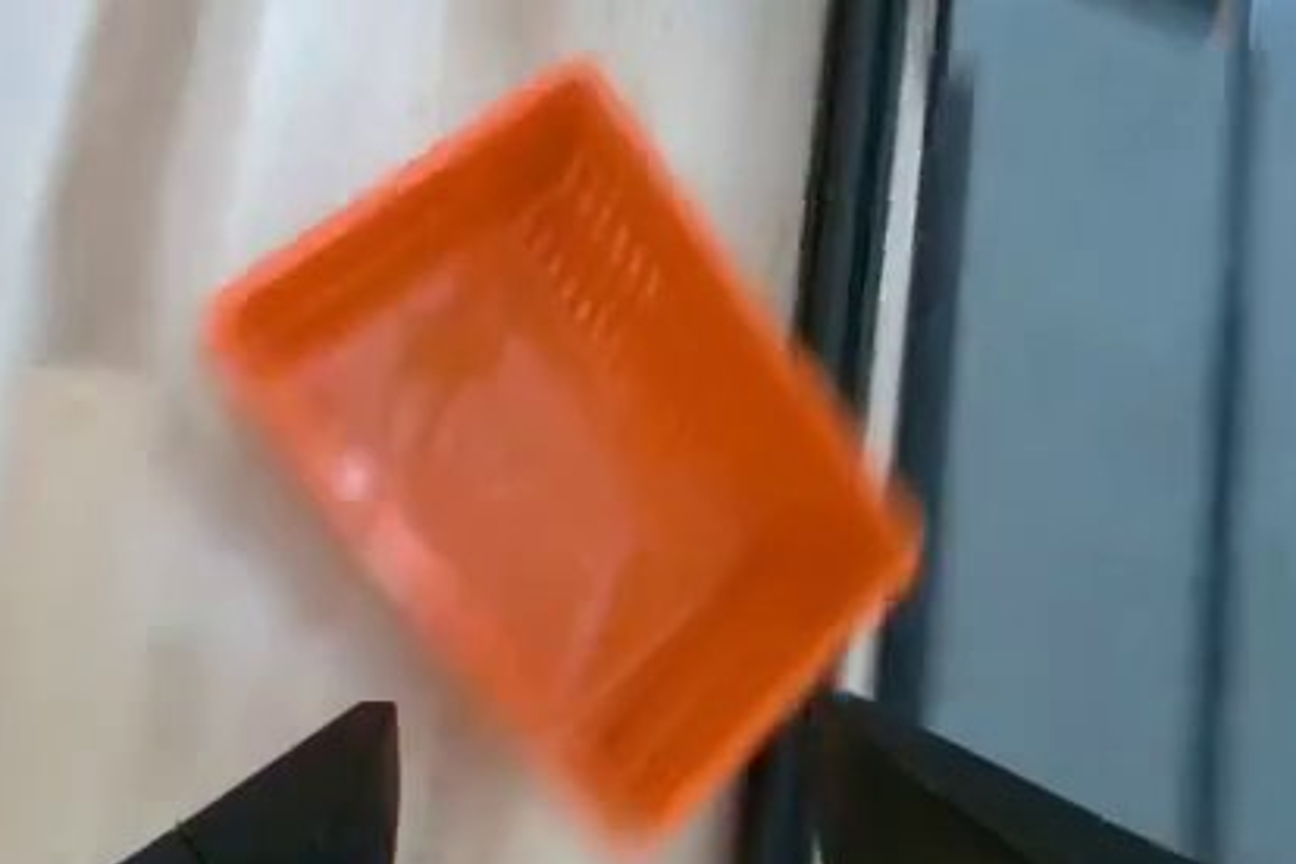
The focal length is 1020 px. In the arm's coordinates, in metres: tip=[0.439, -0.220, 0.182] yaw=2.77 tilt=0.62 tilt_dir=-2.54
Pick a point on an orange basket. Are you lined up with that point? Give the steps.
Orange basket: pixel (536, 402)
Going straight down, the gripper lands at: (282, 719)
Gap right in the picture ~ 0.073 m
Gap up in the picture ~ 0.098 m
Picture right, in the arm's axes = (cos(yaw), sin(yaw)) = (cos(2.77), sin(2.77)) = (-0.932, 0.363)
Picture up, in the arm's axes = (-sin(yaw), cos(yaw)) = (-0.363, -0.932)
Move = gap right * picture right + gap up * picture up = 0.073 * (-0.932, 0.363) + 0.098 * (-0.363, -0.932) = (-0.104, -0.065) m
New position = tip + move = (0.439, -0.220) + (-0.104, -0.065) = (0.335, -0.285) m
Distance to move = sqrt((-0.104)**2 + (-0.065)**2) = 0.123 m
Lined up (within 0.02 m)? 0.123 >= 0.02, so no
